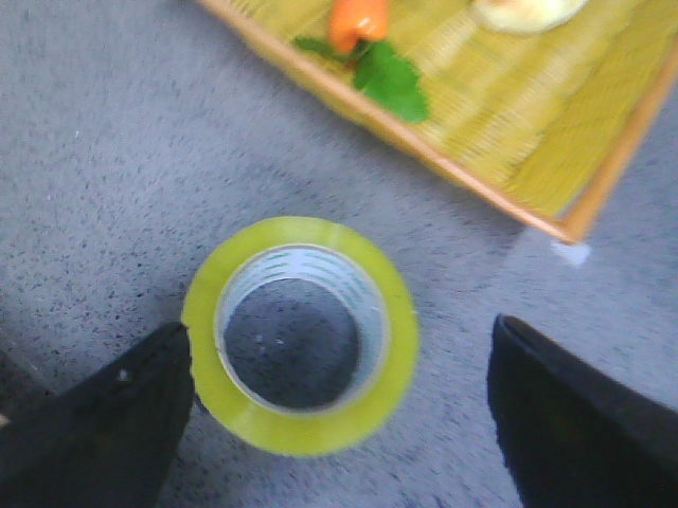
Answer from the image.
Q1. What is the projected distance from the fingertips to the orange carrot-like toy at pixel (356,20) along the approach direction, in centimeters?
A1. 27.9 cm or so.

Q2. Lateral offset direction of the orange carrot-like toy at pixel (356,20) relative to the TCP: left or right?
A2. Right, I think.

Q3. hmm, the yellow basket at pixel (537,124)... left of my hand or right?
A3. For the yellow basket at pixel (537,124), it's right.

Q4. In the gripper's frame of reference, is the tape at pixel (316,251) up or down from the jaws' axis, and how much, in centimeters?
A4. You'd move 3.2 cm down.

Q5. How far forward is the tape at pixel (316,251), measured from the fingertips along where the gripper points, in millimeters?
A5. 152 mm from the fingertips.

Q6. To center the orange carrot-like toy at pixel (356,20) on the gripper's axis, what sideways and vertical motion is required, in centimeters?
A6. Go 1.5 cm right and 8.2 cm up.

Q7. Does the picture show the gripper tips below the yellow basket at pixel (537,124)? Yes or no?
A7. Yes.

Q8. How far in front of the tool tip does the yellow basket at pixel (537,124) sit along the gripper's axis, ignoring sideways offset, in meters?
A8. Close to 0.282 m.

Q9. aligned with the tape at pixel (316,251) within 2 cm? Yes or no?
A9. No.

